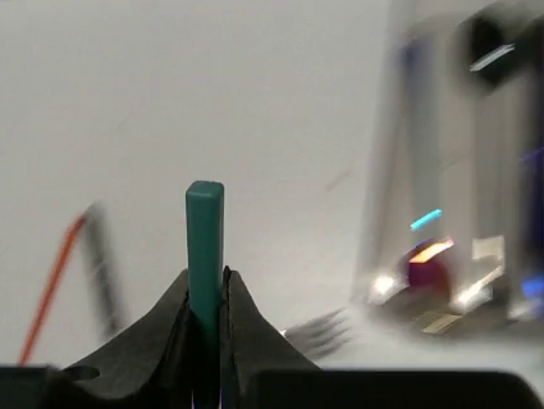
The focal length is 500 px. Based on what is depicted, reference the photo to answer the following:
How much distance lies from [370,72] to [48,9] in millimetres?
363

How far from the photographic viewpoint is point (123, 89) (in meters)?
0.46

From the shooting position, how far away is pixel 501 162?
342 mm

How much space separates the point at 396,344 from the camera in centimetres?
32.6

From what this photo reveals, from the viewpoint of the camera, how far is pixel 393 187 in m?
0.36

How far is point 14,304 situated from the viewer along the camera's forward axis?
0.43 m

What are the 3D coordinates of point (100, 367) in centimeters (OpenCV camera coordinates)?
(-2.7, 2.5, 7.5)

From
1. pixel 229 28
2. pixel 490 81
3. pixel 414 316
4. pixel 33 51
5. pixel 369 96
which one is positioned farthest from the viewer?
pixel 33 51

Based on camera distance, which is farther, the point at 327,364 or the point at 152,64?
the point at 152,64

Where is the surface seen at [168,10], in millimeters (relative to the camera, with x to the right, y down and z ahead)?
(-99, -183, 477)

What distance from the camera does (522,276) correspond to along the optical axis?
31.6 cm

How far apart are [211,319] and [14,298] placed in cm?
38.9

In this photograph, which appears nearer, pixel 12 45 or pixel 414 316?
pixel 414 316

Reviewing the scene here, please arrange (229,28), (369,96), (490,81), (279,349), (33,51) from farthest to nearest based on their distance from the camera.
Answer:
(33,51) → (229,28) → (369,96) → (490,81) → (279,349)

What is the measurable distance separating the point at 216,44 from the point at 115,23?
122mm

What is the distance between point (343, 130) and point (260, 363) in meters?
0.32

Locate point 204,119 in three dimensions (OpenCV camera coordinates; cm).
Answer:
(-5.8, -7.1, 42.5)

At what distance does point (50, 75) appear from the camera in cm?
50.0

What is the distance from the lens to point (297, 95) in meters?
0.41

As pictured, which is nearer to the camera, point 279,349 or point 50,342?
point 279,349

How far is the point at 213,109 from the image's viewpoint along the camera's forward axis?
0.42m

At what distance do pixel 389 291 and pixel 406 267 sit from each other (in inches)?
0.77

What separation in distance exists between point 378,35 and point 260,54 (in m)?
0.10
